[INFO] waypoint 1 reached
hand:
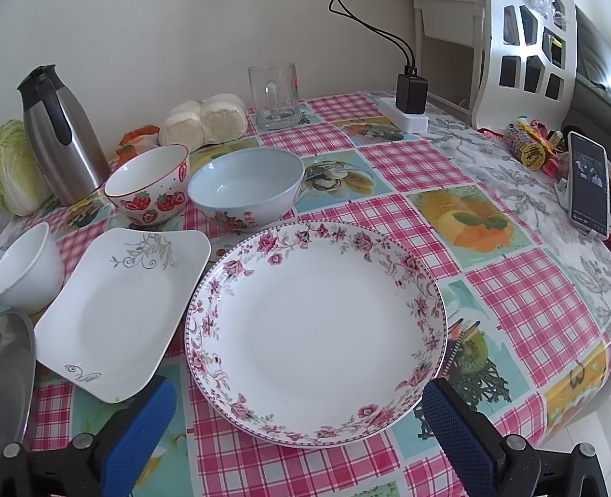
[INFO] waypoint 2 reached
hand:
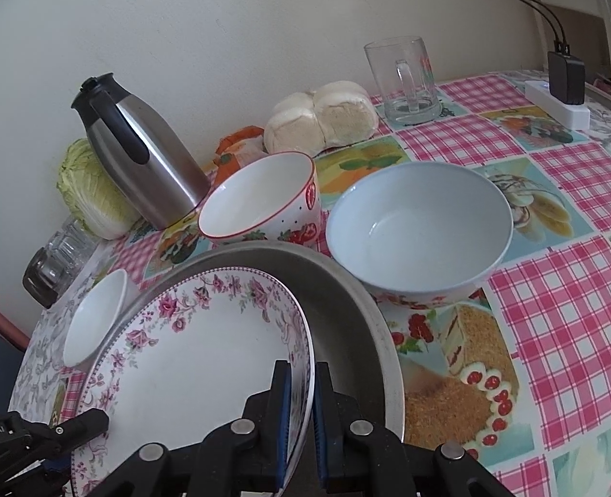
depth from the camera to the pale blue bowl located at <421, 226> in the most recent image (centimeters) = 19.5
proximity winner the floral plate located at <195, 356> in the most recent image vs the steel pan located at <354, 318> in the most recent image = steel pan
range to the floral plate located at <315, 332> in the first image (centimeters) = 20.7
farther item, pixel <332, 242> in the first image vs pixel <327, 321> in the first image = pixel <332, 242> in the first image
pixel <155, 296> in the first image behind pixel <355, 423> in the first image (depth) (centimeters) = 9.4
